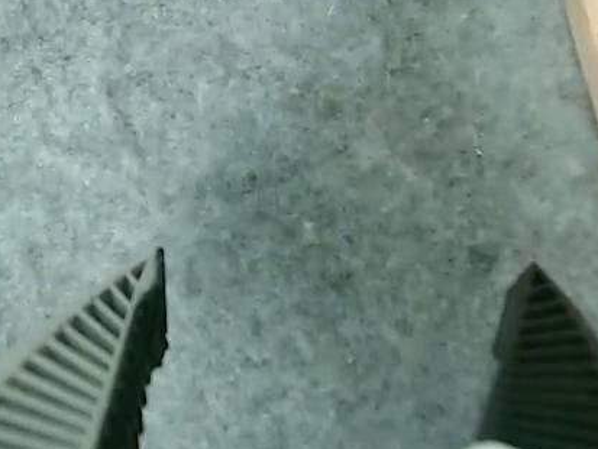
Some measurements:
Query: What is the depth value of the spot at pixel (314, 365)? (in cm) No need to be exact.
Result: About 15cm.
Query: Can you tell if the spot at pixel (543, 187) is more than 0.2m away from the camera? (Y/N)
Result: N
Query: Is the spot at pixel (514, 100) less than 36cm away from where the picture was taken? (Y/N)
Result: Y
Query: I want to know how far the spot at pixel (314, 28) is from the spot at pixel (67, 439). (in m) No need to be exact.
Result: It comes to 0.11m.
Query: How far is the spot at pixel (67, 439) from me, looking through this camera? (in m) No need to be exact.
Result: Its depth is about 0.08m.
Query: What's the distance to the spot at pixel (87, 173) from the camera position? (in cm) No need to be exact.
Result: I'd estimate 15cm.
